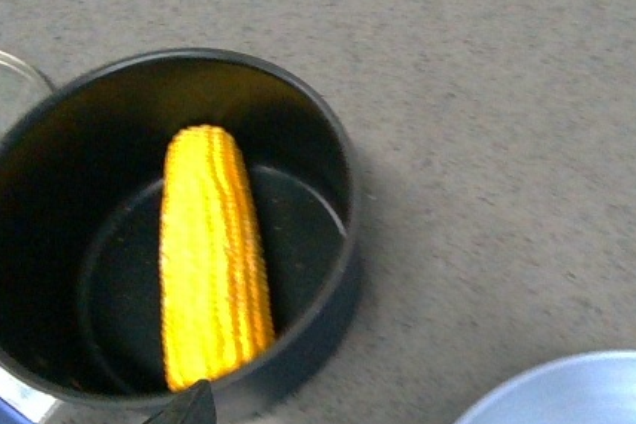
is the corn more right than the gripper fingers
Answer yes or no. No
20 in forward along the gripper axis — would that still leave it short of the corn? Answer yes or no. No
